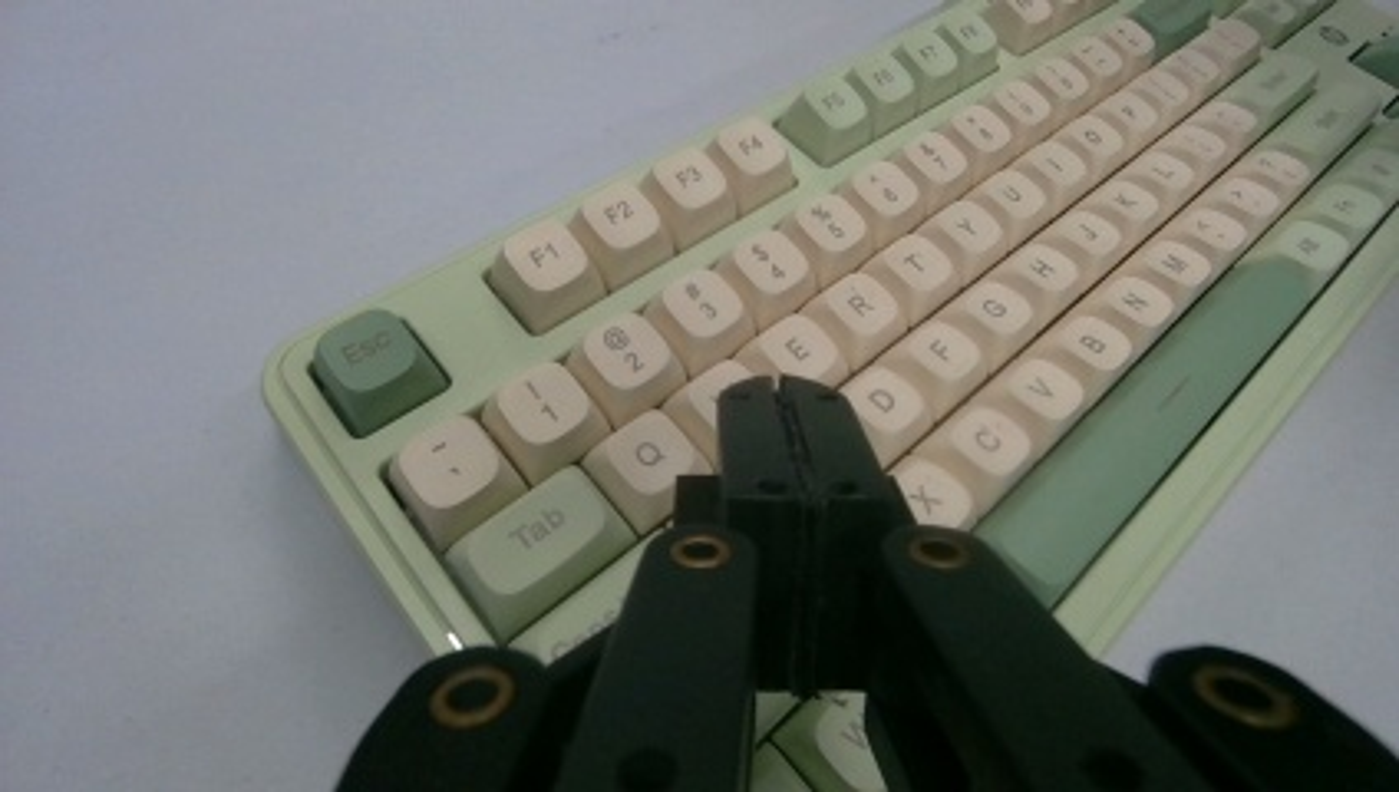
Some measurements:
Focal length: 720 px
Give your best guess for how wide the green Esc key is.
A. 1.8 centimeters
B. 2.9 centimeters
A
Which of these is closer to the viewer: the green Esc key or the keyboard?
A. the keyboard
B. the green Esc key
B
